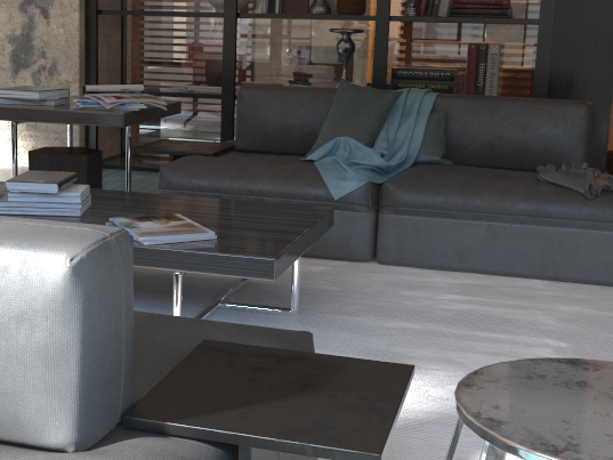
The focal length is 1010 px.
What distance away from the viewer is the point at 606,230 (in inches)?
161

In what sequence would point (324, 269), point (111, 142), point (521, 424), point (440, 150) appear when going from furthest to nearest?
1. point (111, 142)
2. point (440, 150)
3. point (324, 269)
4. point (521, 424)

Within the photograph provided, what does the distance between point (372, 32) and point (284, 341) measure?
4.90 m

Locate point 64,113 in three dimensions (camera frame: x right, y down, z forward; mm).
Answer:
(-1141, -550, 4691)

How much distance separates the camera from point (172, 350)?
1958mm

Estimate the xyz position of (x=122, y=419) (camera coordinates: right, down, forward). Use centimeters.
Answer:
(-29, 30, 159)

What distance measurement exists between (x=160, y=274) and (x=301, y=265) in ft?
2.06

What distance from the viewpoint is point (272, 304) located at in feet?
11.9

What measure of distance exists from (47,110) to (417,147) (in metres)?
1.73

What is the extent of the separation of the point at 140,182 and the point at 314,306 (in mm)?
2854

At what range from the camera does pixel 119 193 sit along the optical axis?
3.97 meters

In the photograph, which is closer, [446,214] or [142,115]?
[446,214]

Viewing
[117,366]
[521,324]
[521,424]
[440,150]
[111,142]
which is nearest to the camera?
[521,424]

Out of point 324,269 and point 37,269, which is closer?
point 37,269

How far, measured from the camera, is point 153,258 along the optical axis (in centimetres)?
308

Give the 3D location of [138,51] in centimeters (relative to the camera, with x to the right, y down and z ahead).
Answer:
(-119, -126, 708)

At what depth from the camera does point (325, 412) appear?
1.65 m

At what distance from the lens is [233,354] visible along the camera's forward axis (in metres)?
1.91

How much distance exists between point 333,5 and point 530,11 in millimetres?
1229

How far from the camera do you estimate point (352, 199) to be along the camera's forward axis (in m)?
4.30

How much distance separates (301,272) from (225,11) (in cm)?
266

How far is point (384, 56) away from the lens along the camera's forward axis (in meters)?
6.11

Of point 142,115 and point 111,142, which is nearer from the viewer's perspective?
point 142,115
